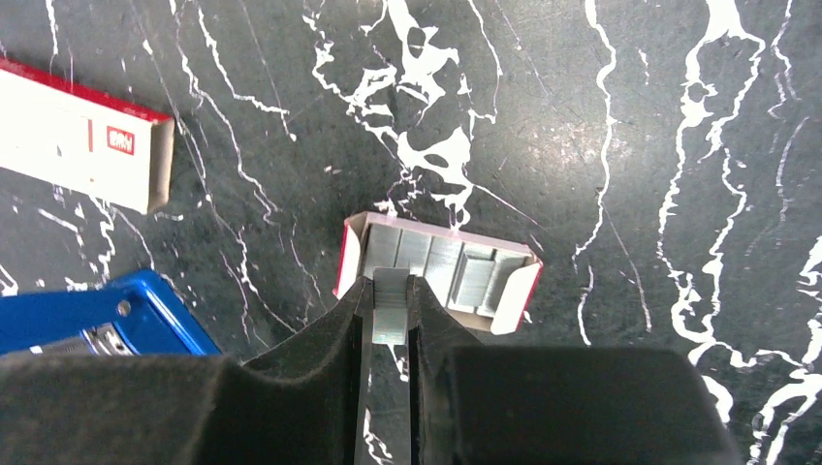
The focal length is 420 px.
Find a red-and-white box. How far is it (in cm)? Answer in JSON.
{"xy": [89, 142], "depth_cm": 15.1}
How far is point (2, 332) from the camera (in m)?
0.13
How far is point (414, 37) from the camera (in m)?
0.14
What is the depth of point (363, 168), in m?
0.17
